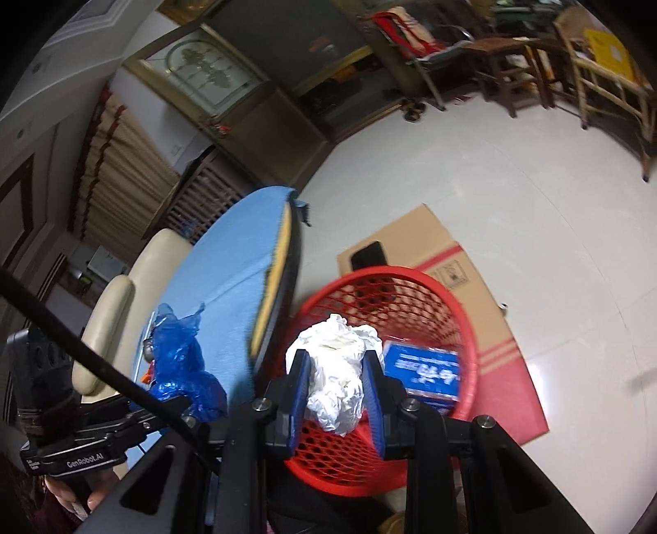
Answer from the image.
- the point at <323, 470> camera depth: 7.7 inches.
- the point at <463, 284> camera depth: 13.0 inches.
- the point at <188, 176> camera depth: 70.7 inches.
- the point at <343, 231> camera depth: 53.6 inches.
- the point at <316, 105> camera depth: 81.3 inches.
- the point at <531, 277> camera depth: 24.2 inches.
- the point at <275, 431> depth value: 2.8 inches.
